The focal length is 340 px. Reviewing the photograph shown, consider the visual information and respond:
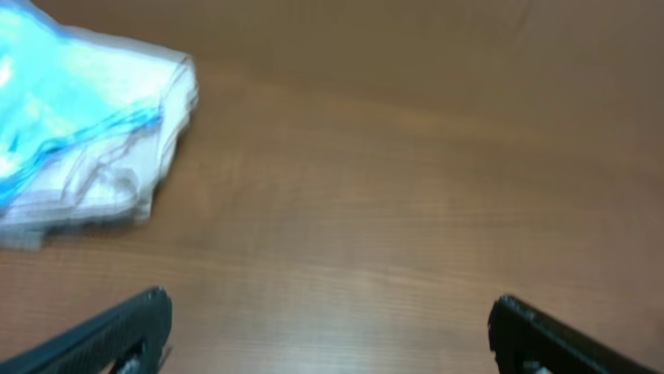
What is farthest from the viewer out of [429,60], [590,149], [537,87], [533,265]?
[590,149]

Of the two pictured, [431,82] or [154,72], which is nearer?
[154,72]

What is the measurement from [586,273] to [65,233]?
2.112ft

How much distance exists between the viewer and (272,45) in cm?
56.8

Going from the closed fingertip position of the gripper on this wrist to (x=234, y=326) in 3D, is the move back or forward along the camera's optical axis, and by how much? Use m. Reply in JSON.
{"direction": "forward", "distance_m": 0.218}

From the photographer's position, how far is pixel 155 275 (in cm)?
32.6

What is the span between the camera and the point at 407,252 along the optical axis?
0.421 m

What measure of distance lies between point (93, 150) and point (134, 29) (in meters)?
0.319

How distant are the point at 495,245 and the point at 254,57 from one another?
1.603ft

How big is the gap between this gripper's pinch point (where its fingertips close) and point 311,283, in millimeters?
276

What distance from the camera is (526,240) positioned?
488mm

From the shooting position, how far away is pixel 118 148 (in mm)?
347

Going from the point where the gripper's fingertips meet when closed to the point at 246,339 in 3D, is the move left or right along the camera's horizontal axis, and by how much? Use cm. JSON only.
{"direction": "left", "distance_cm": 7.9}

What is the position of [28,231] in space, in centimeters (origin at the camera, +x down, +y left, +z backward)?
(3.9, 27.9, -30.5)

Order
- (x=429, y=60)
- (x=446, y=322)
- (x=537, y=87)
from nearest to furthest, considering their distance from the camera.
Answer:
(x=446, y=322) → (x=429, y=60) → (x=537, y=87)

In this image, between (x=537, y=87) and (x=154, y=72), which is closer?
(x=154, y=72)

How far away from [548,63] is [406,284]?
503mm

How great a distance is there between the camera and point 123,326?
0.075 metres

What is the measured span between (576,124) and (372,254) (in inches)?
23.55

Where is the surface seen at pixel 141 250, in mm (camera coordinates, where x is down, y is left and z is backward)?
(64, 194, -340)

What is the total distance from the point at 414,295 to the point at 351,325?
0.283ft

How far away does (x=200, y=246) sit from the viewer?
0.359 meters

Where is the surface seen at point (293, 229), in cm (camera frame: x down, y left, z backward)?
(4.9, 4.8, -40.3)

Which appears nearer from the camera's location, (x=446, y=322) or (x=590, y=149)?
(x=446, y=322)

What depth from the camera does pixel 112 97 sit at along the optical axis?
357 mm

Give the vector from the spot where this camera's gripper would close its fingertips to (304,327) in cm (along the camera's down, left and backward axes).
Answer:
(10.2, 2.7, -23.3)

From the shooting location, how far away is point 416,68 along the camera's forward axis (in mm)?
608
